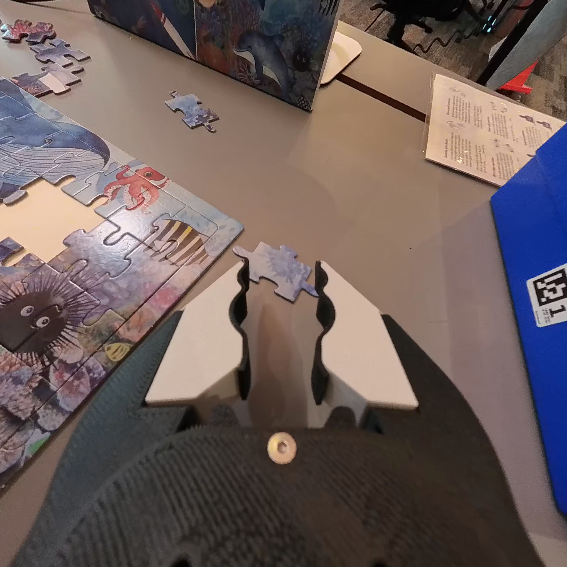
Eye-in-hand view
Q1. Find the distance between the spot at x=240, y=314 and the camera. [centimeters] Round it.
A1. It's 11 centimeters away.

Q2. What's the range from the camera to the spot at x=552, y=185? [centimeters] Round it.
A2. The camera is 19 centimeters from the spot at x=552, y=185.

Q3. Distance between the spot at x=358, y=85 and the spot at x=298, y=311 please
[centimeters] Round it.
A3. Roughly 34 centimeters.

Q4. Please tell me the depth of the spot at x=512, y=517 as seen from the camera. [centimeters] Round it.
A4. I'd estimate 4 centimeters.

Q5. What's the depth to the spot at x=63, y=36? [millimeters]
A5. Estimated at 269 millimeters.

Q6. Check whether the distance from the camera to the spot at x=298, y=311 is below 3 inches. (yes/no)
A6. No.

